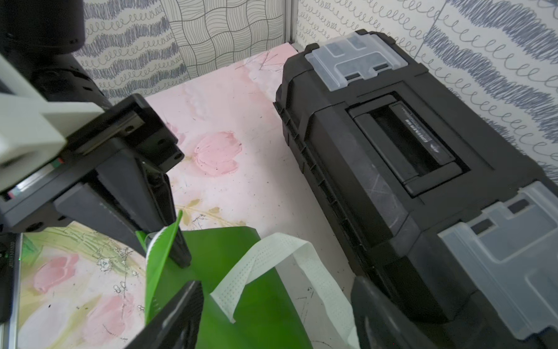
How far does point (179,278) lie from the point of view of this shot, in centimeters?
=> 13.4 cm.
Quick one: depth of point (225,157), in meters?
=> 0.448 m.
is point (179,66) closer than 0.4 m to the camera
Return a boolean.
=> False
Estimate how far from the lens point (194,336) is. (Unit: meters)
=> 0.089 m.
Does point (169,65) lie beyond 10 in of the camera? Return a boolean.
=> True
